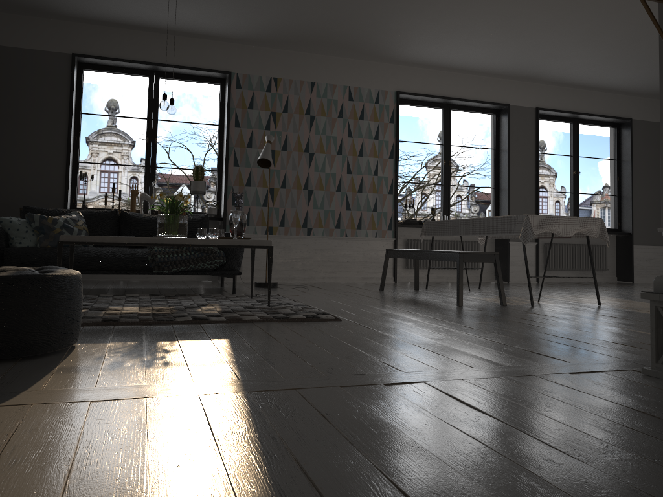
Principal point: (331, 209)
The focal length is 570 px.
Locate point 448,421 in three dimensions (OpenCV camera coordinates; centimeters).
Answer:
(33, 59, 160)

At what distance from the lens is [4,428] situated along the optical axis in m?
1.45

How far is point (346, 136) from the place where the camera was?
25.1 ft

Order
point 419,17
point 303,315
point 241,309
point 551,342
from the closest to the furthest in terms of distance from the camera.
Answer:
1. point 551,342
2. point 303,315
3. point 241,309
4. point 419,17

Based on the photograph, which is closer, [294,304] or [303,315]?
[303,315]

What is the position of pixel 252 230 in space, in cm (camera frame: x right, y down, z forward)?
(-99, 27, 718)

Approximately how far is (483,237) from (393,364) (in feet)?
15.8

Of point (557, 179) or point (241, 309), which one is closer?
point (241, 309)

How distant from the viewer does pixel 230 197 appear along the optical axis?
7.11 m

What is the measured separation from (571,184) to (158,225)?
23.0 ft

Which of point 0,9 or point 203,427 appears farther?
point 0,9

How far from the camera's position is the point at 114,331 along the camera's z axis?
3.03m

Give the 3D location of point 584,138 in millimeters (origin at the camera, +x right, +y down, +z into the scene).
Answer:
(20953, -5851, 47472)

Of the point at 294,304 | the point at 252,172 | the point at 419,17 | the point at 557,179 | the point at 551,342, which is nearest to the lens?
the point at 551,342

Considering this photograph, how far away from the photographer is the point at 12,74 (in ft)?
21.0

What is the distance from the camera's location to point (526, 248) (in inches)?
332

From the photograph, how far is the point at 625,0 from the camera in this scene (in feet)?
18.8

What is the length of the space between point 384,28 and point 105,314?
4566 mm

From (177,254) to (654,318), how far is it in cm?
400

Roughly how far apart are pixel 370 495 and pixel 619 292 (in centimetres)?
662

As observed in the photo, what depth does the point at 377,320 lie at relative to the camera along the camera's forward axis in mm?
3756

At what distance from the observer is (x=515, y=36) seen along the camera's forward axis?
267 inches

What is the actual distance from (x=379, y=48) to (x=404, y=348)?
532 centimetres
